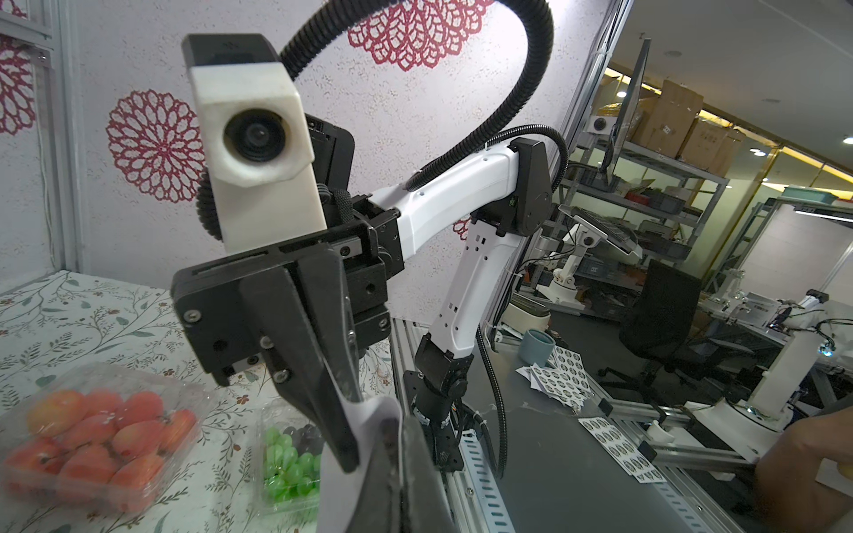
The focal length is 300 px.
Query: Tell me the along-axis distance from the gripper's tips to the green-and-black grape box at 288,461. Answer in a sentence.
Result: The fingertips would come level with the green-and-black grape box at 288,461 after a forward move of 15.2 centimeters.
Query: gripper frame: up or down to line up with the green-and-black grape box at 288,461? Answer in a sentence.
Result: In the end effector's frame, the vertical direction toward the green-and-black grape box at 288,461 is down.
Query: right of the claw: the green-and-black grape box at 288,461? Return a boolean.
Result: False
